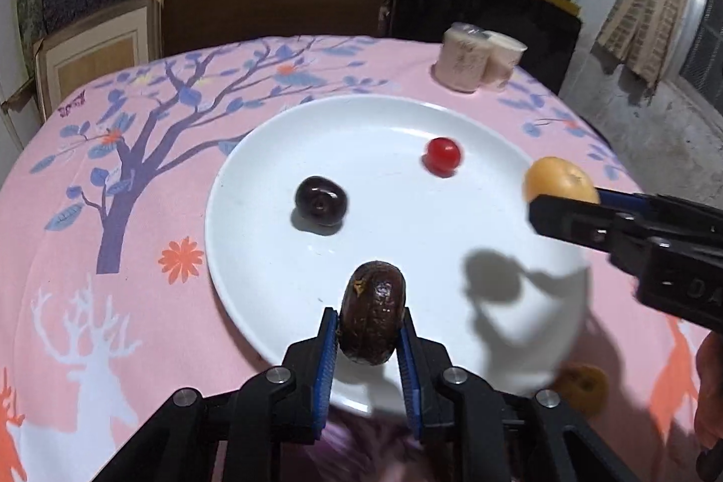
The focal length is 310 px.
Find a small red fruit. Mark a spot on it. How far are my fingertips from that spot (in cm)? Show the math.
Where the fingertips would meet: at (364, 322), depth ≈ 13.1 cm
Small red fruit: at (441, 155), depth ≈ 23.1 cm
Ahead = object depth - fingertip depth = 23.1 - 13.1 = 10.0 cm
Right of the fingertips ≈ 6.1 cm
Down from the fingertips ≈ -10.3 cm
Total distance = sqrt(ahead^2 + right^2 + down^2) = sqrt(10.0^2 + 6.1^2 + (-10.3)^2) = 15.6 cm
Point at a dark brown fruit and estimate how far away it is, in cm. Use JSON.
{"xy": [372, 313], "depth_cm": 10.2}
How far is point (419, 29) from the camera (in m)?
1.001
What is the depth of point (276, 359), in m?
0.114
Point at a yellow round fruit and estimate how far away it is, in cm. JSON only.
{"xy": [560, 180], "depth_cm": 12.0}
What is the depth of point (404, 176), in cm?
23.7
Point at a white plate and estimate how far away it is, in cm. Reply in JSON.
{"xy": [280, 173], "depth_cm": 20.8}
